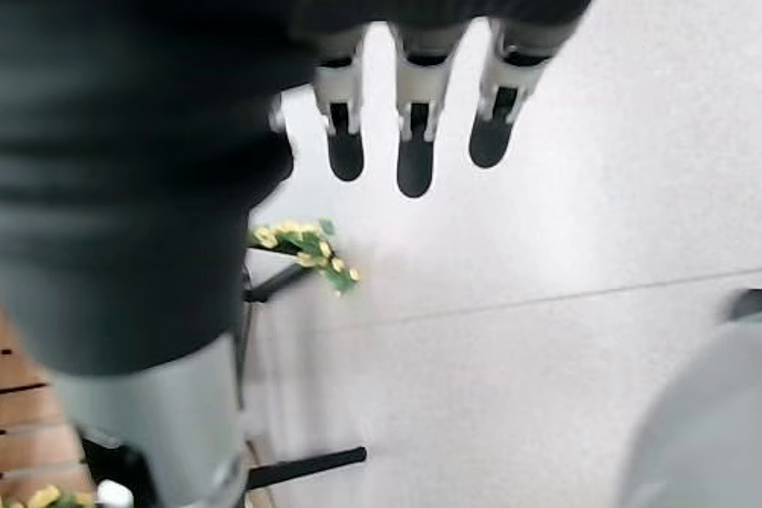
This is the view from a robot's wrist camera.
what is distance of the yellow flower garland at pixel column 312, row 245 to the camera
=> Approximately 35.9 inches.
